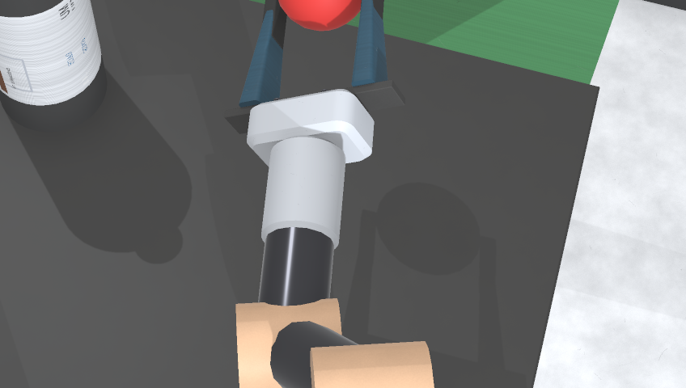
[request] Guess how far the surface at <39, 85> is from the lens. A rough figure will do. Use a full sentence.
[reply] The distance between the lens and the surface at <39, 85> is 1027 mm.
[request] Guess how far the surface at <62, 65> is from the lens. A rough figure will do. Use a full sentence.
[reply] The distance between the lens and the surface at <62, 65> is 1016 mm.
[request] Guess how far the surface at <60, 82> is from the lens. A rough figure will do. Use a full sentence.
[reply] The distance between the lens and the surface at <60, 82> is 1032 mm.
